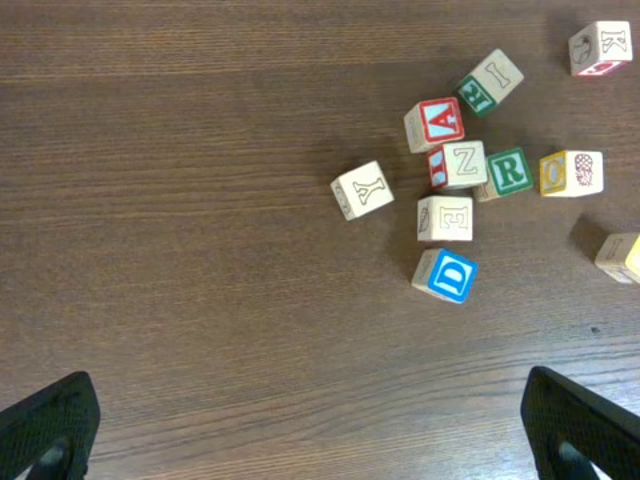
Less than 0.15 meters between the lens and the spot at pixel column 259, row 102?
no

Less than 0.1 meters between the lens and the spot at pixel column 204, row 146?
no

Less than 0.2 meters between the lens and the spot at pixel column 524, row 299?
no

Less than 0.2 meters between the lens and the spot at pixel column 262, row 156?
no

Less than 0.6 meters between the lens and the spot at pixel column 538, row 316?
yes

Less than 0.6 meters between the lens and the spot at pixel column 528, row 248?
yes

